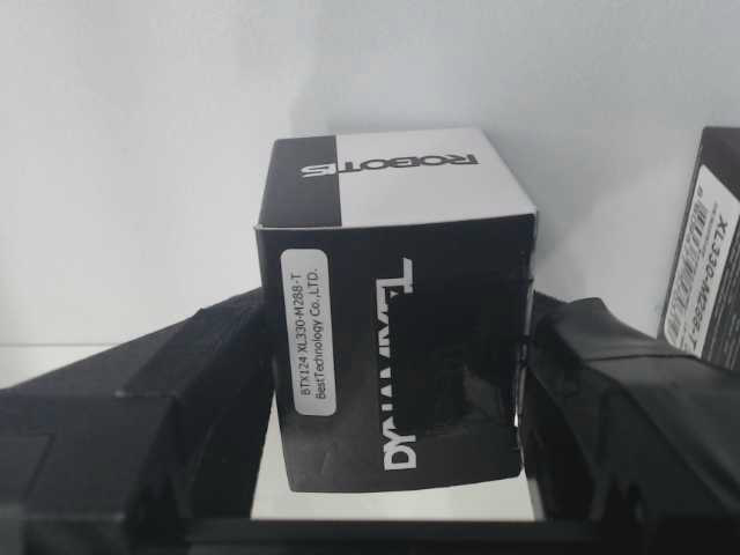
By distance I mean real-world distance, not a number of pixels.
Input: Can you measure the spot at (273, 98) to the spot at (318, 489)? Reply in plain English.
Output: My estimate is 8.9 centimetres.
Input: Can you tell if the spot at (273, 98) is closer to the camera than the spot at (515, 472)? Answer yes or no.
Output: No
Input: I want to know how far the spot at (430, 350) is from the camera. Reply in plain English.
Output: It's 13.1 centimetres away.
